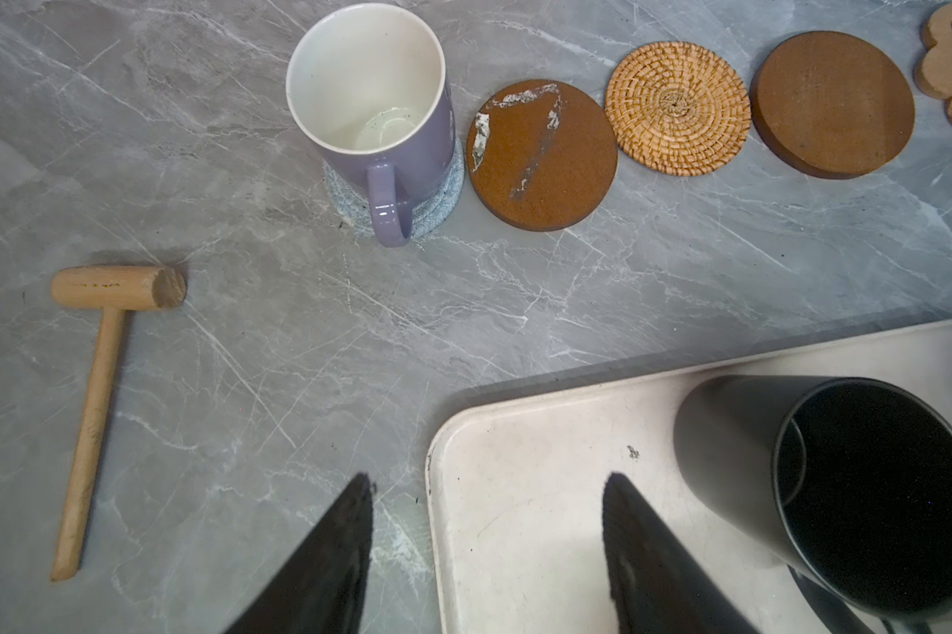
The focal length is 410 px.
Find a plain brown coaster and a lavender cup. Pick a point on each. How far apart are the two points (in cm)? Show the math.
Plain brown coaster: pixel (541, 156), depth ≈ 29.1 cm
Lavender cup: pixel (368, 95), depth ≈ 28.0 cm
Gap across the image ≈ 12.6 cm
Depth gap = 29.1 - 28.0 = 1.1 cm
Total distance = sqrt(gap across the image^2 + depth gap^2) = sqrt(12.6^2 + 1.1^2) = 12.6 cm
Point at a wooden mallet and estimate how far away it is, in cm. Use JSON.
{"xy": [120, 288], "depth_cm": 26.3}
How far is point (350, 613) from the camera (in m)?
0.08
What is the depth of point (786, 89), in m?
0.30
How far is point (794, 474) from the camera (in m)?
0.24
